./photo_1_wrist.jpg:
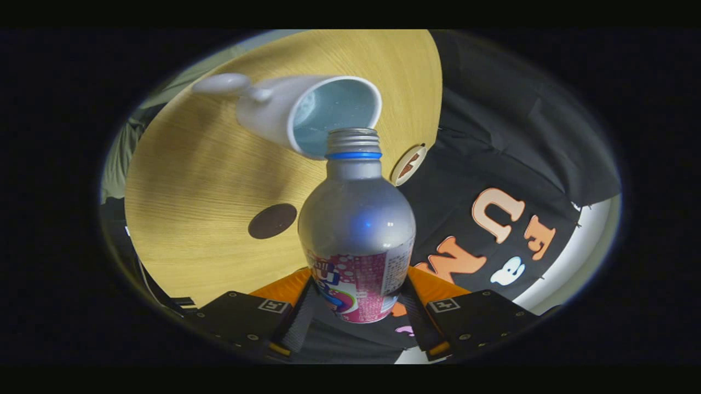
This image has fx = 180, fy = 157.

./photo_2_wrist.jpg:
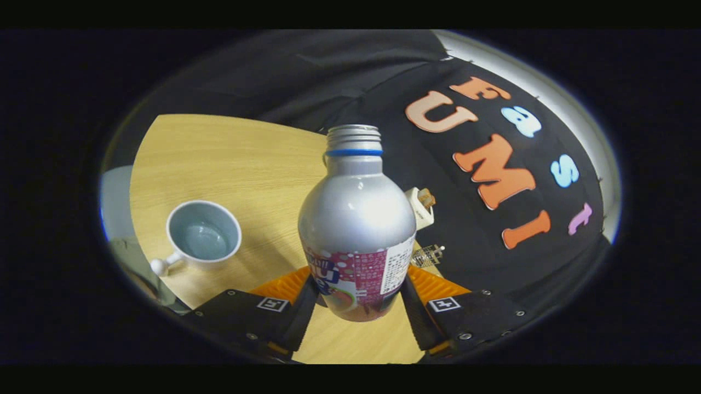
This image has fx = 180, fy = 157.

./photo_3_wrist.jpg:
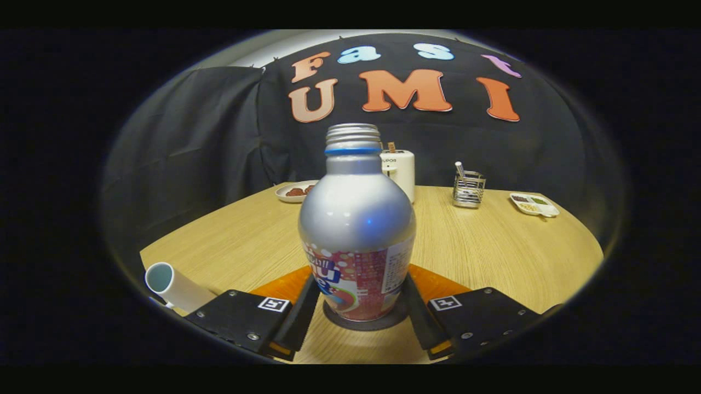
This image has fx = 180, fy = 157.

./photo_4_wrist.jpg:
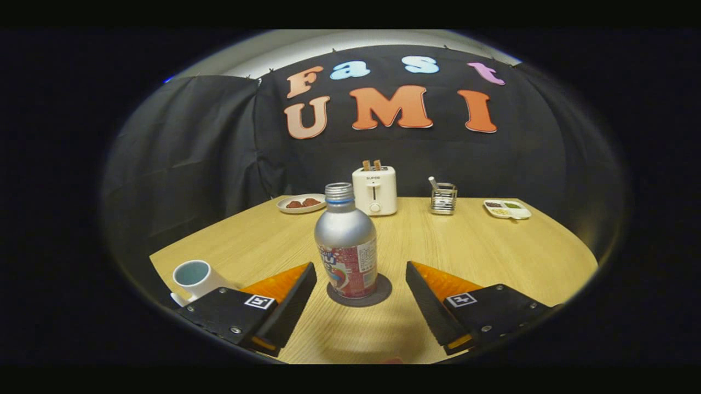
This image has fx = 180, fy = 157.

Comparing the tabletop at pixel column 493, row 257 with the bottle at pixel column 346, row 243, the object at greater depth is the tabletop.
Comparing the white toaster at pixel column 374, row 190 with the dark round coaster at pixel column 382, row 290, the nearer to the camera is the dark round coaster.
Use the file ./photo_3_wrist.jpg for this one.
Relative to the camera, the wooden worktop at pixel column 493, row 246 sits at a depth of 26 centimetres.
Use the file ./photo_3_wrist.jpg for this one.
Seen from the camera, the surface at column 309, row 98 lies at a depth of 79 centimetres.
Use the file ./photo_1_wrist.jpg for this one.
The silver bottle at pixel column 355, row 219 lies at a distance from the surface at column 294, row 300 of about 7 centimetres.
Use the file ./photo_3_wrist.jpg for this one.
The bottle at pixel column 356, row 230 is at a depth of 8 centimetres.
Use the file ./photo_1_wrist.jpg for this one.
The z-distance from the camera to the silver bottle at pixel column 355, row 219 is 8 centimetres.
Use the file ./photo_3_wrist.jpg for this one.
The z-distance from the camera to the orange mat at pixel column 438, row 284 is 10 centimetres.
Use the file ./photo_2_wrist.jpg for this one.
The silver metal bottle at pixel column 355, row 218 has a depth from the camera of 8 centimetres.
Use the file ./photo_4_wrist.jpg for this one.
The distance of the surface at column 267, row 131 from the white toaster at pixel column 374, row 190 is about 89 centimetres.
